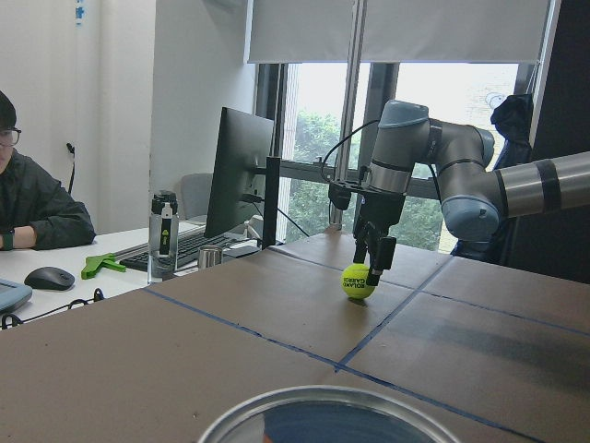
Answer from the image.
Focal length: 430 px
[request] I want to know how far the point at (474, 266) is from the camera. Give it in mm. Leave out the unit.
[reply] 1168
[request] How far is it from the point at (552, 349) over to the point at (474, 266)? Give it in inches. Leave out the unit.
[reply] 19
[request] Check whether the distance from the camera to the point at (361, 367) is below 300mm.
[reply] No.
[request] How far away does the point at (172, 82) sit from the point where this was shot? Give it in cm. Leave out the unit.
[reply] 233
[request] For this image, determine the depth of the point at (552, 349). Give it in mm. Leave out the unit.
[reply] 693
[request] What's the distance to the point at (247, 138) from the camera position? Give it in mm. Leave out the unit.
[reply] 1169
